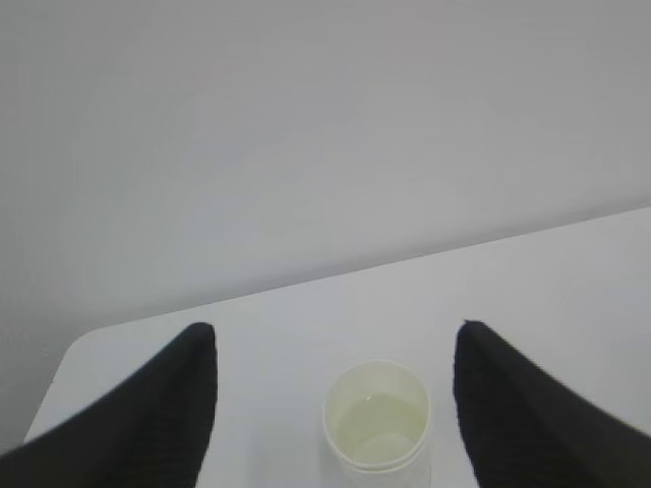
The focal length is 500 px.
**Question:** Compute the depth of the cup at (378,406) in camera coordinates. (in centimetres)
**Answer:** 34.1 centimeters.

**Question:** Need to align with the cup at (378,406): what's my horizontal and vertical correction? (in centimetres)
**Answer:** Adjust 3.2 centimeters to the right and 16.0 centimeters down.

